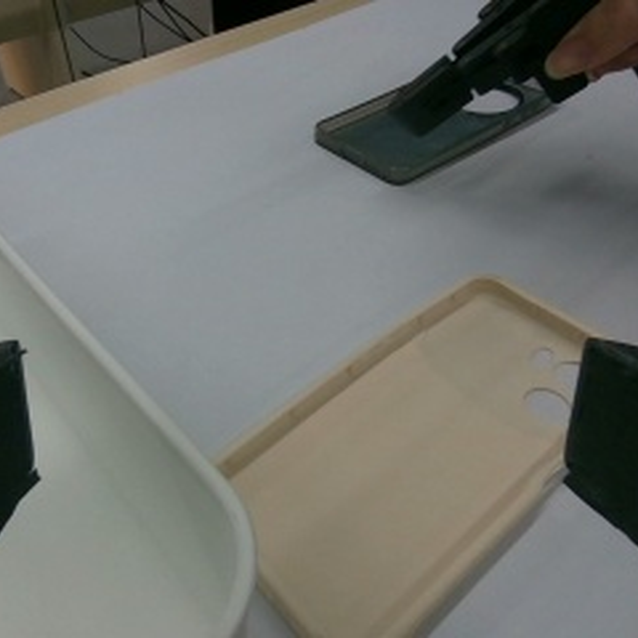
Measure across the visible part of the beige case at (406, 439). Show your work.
Real span ≈ 8.9 cm
Opposite edges: (349, 361), (496, 560)
Span in pixels = sqrt((496 - 349)^2 + (560 - 361)^2) = 247 px
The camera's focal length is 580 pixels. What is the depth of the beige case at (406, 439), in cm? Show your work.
Distance = focal length * real span / span in pixels = 580 * 8.9 / 247 = 20.9 cm
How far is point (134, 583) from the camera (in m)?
0.18
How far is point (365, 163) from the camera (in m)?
0.35
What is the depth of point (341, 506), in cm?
19.9
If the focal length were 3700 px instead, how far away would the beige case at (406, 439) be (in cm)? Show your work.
Distance = focal length * real span / span in pixels = 3700 * 8.9 / 247 = 133.3 cm
